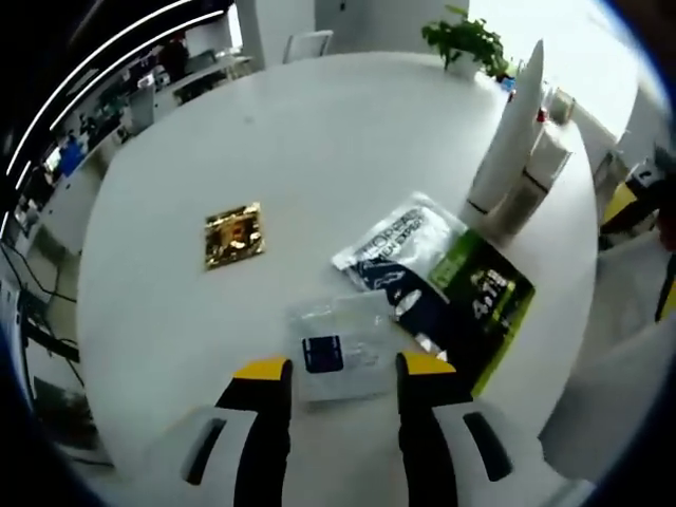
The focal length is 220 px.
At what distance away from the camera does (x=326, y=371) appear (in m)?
0.12

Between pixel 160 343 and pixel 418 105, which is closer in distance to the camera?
pixel 160 343

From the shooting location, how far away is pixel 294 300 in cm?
16.5

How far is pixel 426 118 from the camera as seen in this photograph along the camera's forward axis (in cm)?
32.3

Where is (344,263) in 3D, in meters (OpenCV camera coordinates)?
(0.001, 0.008, 0.178)

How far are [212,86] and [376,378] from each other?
3.60m

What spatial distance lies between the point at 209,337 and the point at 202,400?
0.06 metres

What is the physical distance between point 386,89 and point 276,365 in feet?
1.84

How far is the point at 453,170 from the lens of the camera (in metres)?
0.24

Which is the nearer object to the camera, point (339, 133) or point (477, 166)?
point (477, 166)

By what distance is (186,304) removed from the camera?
0.535 feet

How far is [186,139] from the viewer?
1.137ft

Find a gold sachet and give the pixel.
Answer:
(233,235)

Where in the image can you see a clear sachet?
(340, 346)

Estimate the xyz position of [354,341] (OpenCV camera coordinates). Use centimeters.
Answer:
(0.7, 5.3, 12.6)

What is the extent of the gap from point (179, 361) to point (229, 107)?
555 mm

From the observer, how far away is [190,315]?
15.8 centimetres

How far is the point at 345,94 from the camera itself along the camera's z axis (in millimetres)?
392

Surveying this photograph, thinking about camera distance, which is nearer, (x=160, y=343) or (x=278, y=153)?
(x=160, y=343)
